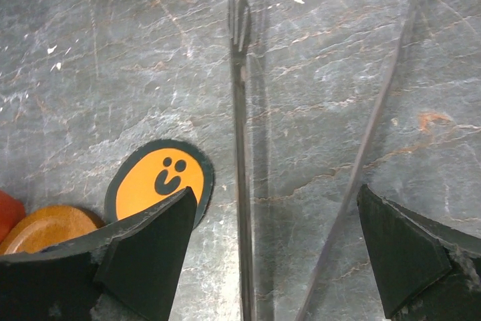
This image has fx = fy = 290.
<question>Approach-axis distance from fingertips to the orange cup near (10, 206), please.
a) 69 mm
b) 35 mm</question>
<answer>b</answer>
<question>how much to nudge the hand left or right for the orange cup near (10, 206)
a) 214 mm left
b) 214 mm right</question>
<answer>a</answer>
